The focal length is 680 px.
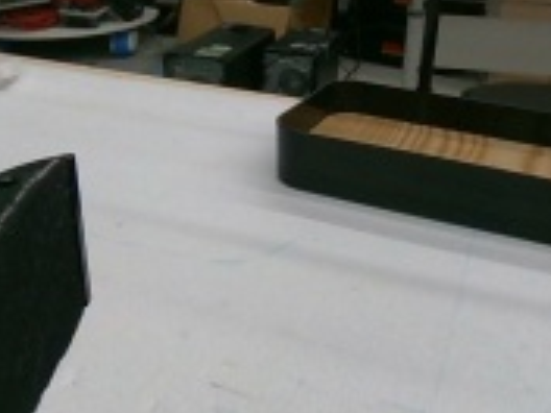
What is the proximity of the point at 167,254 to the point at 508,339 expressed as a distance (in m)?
0.135

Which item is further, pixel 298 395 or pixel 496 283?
pixel 496 283

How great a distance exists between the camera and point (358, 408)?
0.679ft

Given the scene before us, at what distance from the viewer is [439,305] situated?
0.255 m

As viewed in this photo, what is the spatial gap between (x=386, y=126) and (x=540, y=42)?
1601mm

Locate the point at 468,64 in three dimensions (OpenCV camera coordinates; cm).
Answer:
(53.9, -39.9, 187.3)

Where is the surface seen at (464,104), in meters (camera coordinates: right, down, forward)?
(0.109, -0.058, 0.385)

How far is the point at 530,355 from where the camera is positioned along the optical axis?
23.0 cm

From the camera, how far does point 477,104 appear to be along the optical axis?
0.383 metres

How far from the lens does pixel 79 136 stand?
39.7 cm

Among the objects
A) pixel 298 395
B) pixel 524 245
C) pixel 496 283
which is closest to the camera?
pixel 298 395

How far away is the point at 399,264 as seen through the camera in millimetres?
279

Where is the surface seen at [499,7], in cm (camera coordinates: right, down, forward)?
(79.8, -70.8, 236.8)

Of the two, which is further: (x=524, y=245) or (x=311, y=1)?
(x=311, y=1)

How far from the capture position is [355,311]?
25.0 centimetres

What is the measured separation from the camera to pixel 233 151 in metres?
0.380

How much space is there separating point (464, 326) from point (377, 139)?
0.514 feet

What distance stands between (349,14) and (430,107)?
2.534 m

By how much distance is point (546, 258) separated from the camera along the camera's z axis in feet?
0.935

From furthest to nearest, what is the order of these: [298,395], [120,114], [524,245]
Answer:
1. [120,114]
2. [524,245]
3. [298,395]

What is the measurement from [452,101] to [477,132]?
23 mm

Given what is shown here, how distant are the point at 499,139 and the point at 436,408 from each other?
0.693 ft

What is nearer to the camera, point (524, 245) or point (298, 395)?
point (298, 395)
